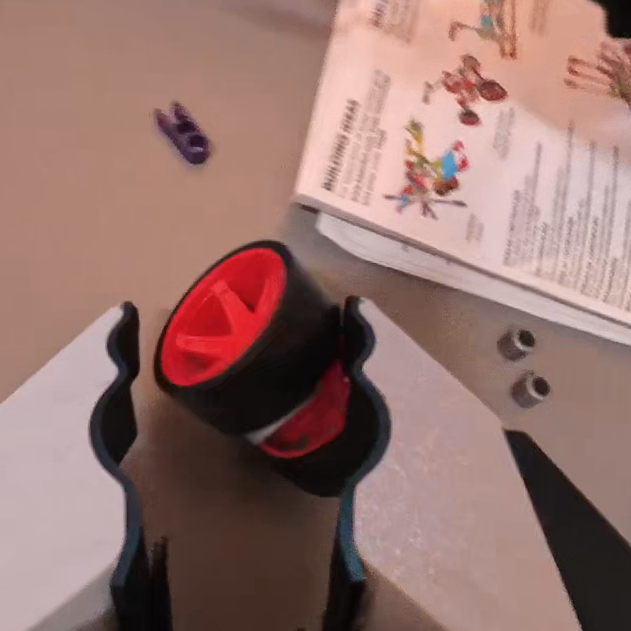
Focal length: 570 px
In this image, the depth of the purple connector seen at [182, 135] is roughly 0.204 m.
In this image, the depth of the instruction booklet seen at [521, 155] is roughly 0.227 m.
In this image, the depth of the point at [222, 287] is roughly 0.140 m.
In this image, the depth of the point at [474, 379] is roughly 0.199 m.
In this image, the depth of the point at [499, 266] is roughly 0.206 m.
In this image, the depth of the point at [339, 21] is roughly 0.246 m.
